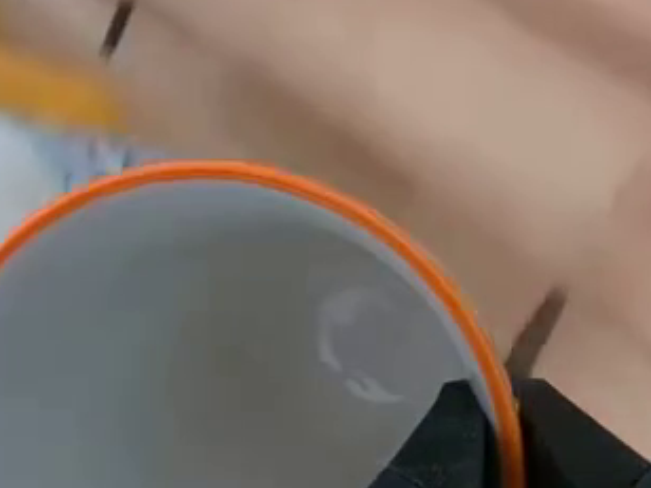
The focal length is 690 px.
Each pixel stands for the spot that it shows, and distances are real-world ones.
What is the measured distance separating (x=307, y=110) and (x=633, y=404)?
28.6cm

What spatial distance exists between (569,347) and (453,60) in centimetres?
19.1

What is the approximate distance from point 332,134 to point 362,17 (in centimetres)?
7.8

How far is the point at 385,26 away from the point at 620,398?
0.906ft

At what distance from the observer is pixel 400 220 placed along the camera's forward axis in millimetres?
446

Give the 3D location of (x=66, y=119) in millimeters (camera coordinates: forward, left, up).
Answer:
(332, 112, 55)

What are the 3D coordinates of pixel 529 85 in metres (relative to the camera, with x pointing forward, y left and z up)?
(0.402, -0.122, 0.095)

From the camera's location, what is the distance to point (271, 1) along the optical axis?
0.50 m

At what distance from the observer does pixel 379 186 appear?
0.46 metres

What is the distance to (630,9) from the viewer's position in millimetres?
371

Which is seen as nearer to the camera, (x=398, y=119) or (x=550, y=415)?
(x=550, y=415)

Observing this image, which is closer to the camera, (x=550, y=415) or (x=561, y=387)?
(x=550, y=415)

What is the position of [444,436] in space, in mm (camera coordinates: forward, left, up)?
(81, -15, -23)

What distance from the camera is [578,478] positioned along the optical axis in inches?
2.69

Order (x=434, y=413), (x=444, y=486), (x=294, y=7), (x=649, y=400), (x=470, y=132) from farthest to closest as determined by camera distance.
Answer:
(x=294, y=7)
(x=470, y=132)
(x=649, y=400)
(x=434, y=413)
(x=444, y=486)

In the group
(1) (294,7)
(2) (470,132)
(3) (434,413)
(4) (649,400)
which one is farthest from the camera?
(1) (294,7)

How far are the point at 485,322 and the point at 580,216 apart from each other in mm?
87

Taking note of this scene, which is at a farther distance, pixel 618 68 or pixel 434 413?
pixel 618 68

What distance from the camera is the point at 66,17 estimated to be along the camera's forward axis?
0.61 m

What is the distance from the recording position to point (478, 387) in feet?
0.30

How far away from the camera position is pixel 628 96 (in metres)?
0.37

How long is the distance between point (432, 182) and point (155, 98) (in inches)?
9.51

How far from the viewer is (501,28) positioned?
412mm
